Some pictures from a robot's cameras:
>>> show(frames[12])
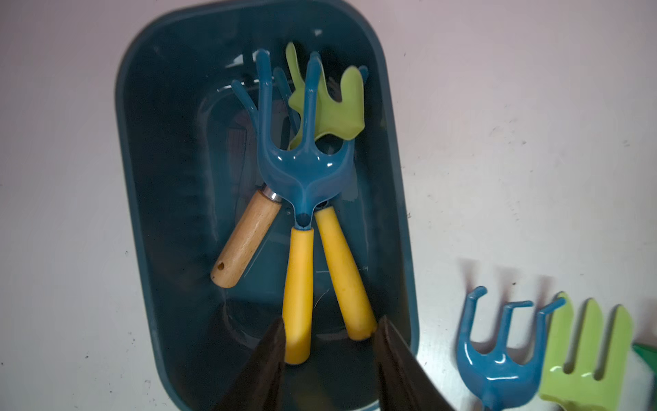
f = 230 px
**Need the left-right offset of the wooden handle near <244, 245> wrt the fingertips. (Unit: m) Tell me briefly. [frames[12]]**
Looks like 0.069 m left.

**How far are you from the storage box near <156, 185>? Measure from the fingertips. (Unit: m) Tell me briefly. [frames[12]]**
0.142 m away.

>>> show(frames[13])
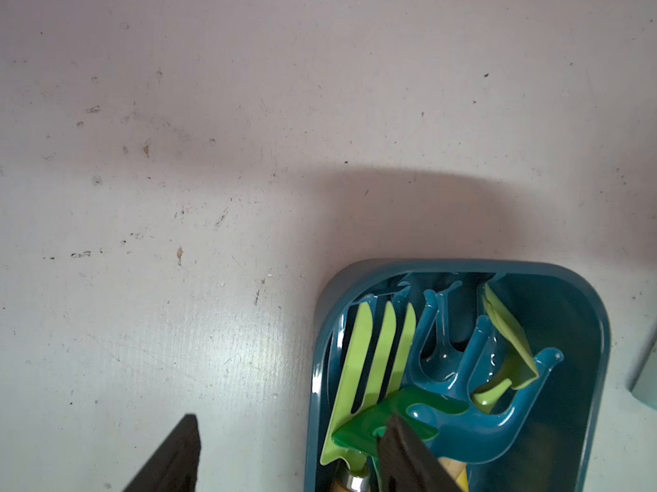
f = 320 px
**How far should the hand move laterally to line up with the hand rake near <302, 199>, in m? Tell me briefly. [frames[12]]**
Something like 0.020 m left.

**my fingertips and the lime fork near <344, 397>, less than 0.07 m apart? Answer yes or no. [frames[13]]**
no

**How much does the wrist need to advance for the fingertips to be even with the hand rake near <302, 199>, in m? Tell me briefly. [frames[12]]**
0.088 m ahead.

